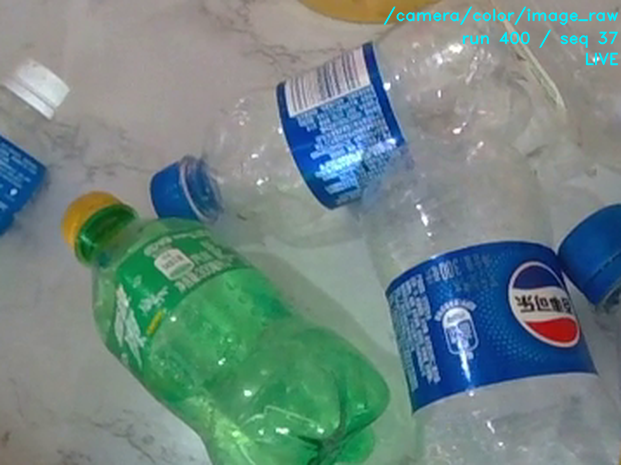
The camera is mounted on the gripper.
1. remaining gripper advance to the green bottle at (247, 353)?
11.1 centimeters
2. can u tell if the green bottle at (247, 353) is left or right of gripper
left
